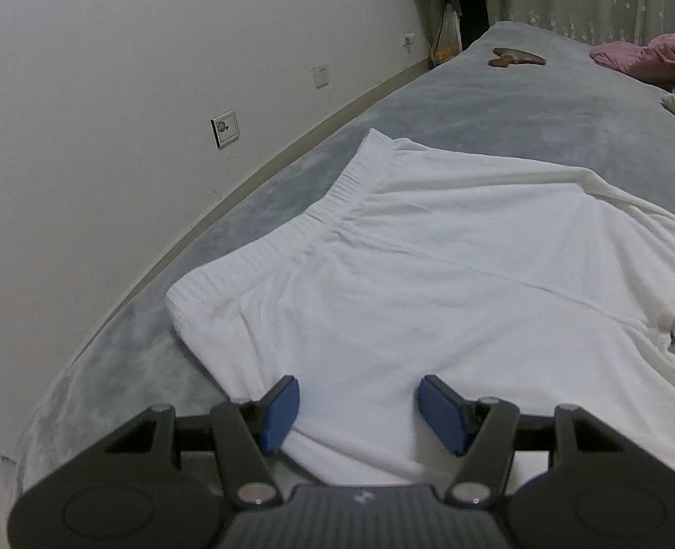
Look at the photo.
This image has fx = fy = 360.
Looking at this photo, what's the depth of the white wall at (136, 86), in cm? 68.2 cm
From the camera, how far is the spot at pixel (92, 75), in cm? 57.0 cm
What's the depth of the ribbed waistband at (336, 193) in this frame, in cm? 24.6 cm
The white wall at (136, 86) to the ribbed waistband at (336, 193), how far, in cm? 76.6 cm
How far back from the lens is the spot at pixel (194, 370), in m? 0.162 m
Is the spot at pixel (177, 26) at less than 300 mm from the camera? No
